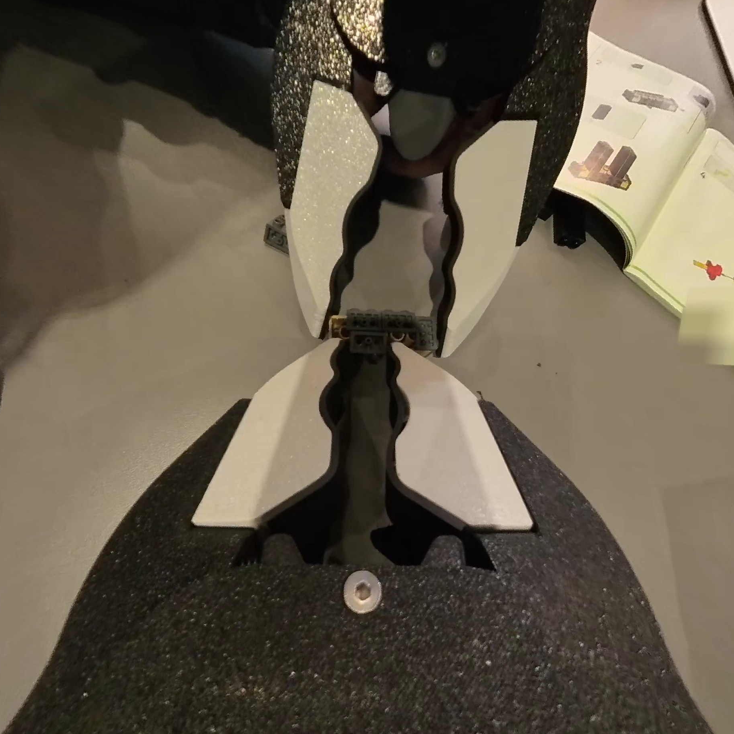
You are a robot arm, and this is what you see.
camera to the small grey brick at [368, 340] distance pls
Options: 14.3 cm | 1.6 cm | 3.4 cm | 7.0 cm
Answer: 14.3 cm
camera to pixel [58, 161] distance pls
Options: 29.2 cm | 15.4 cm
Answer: 15.4 cm
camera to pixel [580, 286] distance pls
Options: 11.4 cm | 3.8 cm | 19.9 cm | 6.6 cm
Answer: 19.9 cm
